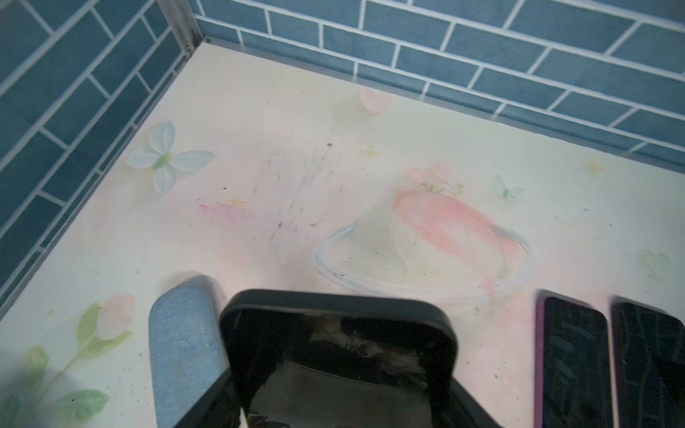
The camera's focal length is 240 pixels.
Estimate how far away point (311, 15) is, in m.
0.371
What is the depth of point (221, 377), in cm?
7.3
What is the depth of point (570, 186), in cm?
34.2
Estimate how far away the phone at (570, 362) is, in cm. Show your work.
Real size ≈ 8.1 cm
Opposite edges: (536, 362), (609, 362)
Apparent size = 609 - 536 = 73 px
Depth = focal length · real size / apparent size = 240 · 8.1 / 73 = 26.6 cm
